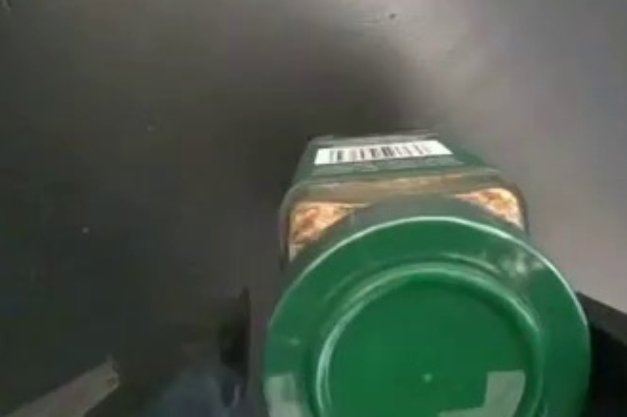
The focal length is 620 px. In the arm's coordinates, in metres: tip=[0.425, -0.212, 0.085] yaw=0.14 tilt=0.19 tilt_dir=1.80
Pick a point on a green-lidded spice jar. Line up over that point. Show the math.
Green-lidded spice jar: at (427, 358)
Spot straight below the gripper: (401, 310)
Error right in the image ≈ 0.001 m
Error up in the image ≈ 0.004 m
Image right, in the arm's axes = (cos(yaw), sin(yaw)) = (cos(0.14), sin(0.14)) = (0.990, 0.140)
Image up, in the arm's axes = (-sin(yaw), cos(yaw)) = (-0.140, 0.990)
Move = error right × image right + error up × image up = 0.001 × (0.990, 0.140) + 0.004 × (-0.140, 0.990) = (0.000, 0.004) m
New position = tip + move = (0.425, -0.212) + (0.000, 0.004) = (0.425, -0.208) m
Distance to move = √(0.000² + 0.004²) = 0.004 m
Lined up already (within 0.02 m)? 0.004 < 0.02, so yes
